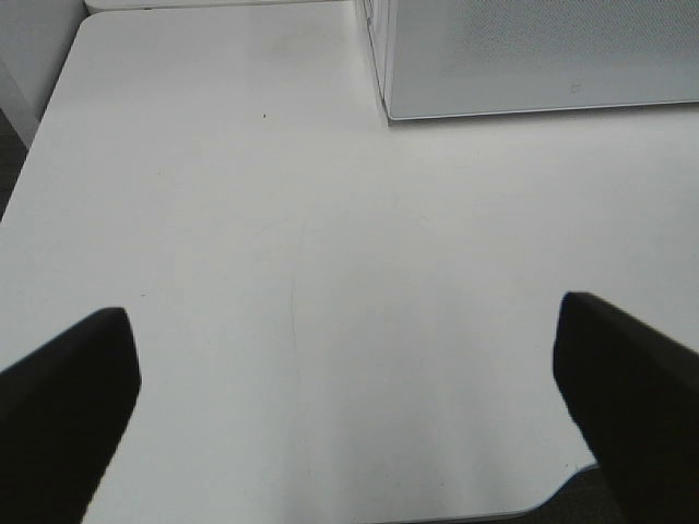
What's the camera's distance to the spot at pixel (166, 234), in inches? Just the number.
18.2
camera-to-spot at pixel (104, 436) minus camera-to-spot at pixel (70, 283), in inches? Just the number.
-12.7
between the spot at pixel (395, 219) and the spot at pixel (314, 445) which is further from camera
spot at pixel (395, 219)
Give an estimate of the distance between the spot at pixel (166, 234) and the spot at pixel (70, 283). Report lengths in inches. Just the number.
3.2
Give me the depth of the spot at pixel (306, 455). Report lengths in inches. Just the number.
13.5
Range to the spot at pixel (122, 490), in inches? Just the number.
13.1
